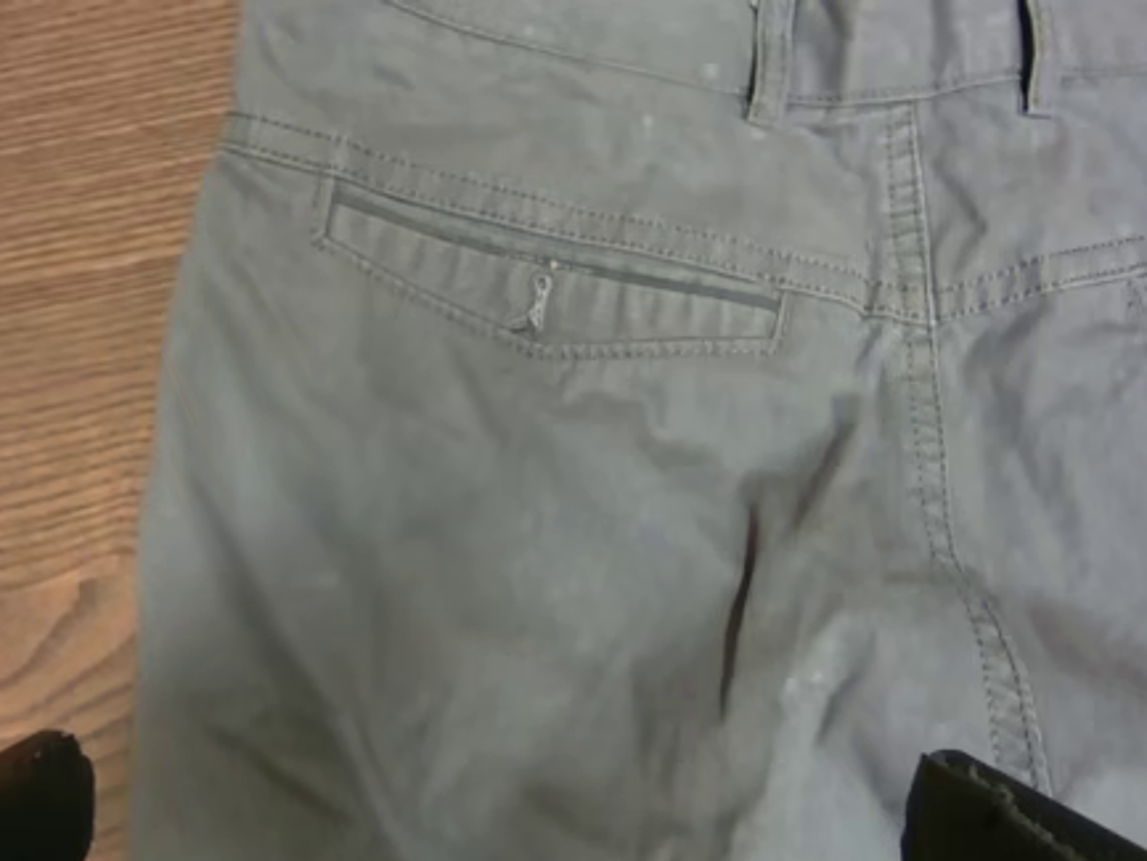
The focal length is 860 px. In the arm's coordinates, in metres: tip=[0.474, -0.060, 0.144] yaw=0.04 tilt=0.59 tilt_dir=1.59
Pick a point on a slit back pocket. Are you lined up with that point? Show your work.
Slit back pocket: pixel (568, 300)
Spot straight below the gripper: (491, 671)
Error right in the picture ~ 0.021 m
Error up in the picture ~ 0.108 m
Picture right, in the arm's axes = (cos(yaw), sin(yaw)) = (cos(0.04), sin(0.04)) = (0.999, 0.040)
Picture up, in the arm's axes = (-sin(yaw), cos(yaw)) = (-0.040, 0.999)
Move = error right * picture right + error up * picture up = 0.021 * (0.999, 0.040) + 0.108 * (-0.040, 0.999) = (0.017, 0.109) m
New position = tip + move = (0.474, -0.060) + (0.017, 0.109) = (0.491, 0.049) m
Distance to move = sqrt(0.017**2 + 0.109**2) = 0.110 m
Lined up (within 0.02 m)? 0.110 >= 0.02, so no
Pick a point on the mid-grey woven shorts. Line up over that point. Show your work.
Mid-grey woven shorts: pixel (750, 459)
Spot straight below the gripper: (491, 671)
Error right in the picture ~ 0.075 m
Error up in the picture ~ 0.061 m
Picture right, in the arm's axes = (cos(yaw), sin(yaw)) = (cos(0.04), sin(0.04)) = (0.999, 0.040)
Picture up, in the arm's axes = (-sin(yaw), cos(yaw)) = (-0.040, 0.999)
Move = error right * picture right + error up * picture up = 0.075 * (0.999, 0.040) + 0.061 * (-0.040, 0.999) = (0.072, 0.064) m
New position = tip + move = (0.474, -0.060) + (0.072, 0.064) = (0.546, 0.004) m
Distance to move = sqrt(0.072**2 + 0.064**2) = 0.096 m
Lined up to begin with (within 0.02 m)? 0.096 >= 0.02, so no
